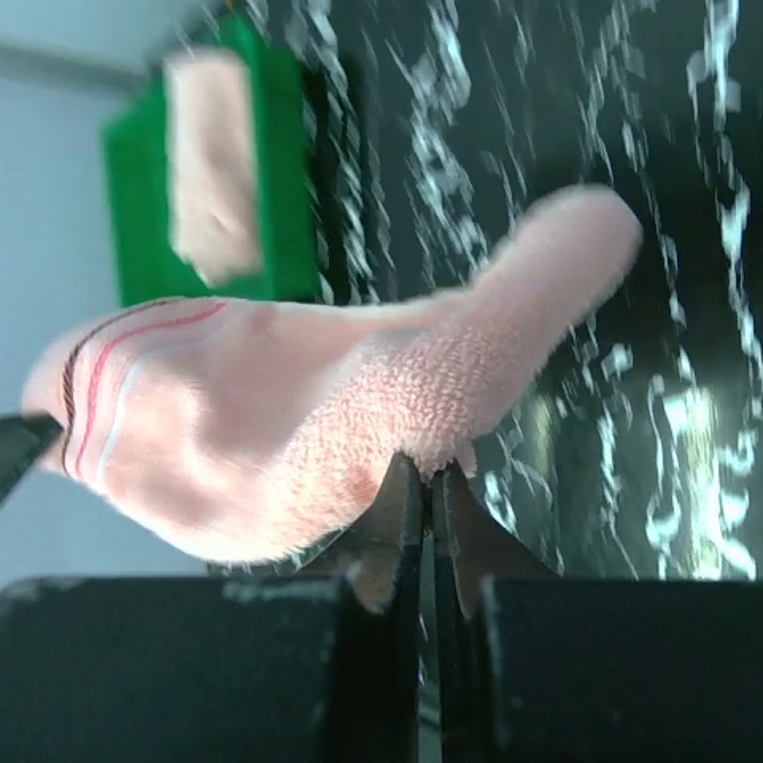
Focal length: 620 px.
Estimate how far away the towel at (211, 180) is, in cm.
54.9
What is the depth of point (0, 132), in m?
0.729
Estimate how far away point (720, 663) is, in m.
0.032
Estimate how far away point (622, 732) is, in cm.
3.0
